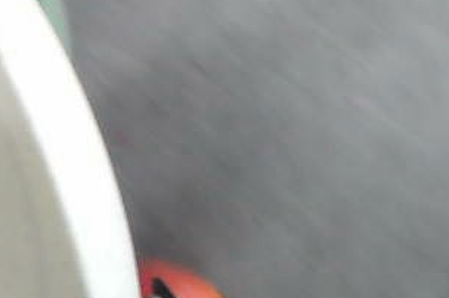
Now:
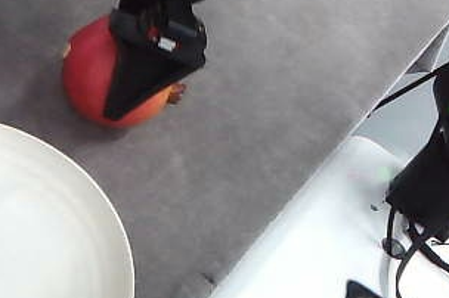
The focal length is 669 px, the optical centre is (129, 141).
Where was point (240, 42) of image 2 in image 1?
[339, 178]
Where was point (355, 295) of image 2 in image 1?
on the gripper
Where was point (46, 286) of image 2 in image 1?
out of view
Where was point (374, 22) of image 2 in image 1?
out of view
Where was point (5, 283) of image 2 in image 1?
out of view
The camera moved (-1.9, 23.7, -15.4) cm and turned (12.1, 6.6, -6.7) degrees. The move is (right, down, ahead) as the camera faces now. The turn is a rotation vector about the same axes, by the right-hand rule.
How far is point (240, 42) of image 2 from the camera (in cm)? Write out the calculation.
Same point in image 1: (339, 178)
Lens distortion: small
Corrected for the turn = (339, 178) rotated by (-12.1, -6.6, 6.7) degrees = (249, 341)
Disparity in y = 341 − 42 = 299 px
Pixels from centre = 341 − 141 = 200 px
Depth = (focal length × move down − pixels from centre × move ahead) / disparity = (669 × 23.7 − 200 × (-15.4)) / 299 = (15855.3 − (-3080)) / 299 = 18935.3 / 299 = 63.3 cm
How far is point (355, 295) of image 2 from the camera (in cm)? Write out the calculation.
Same point in image 1: it moves with the camera, so can't triangulate
Depth by eye ≈ 12.3 cm
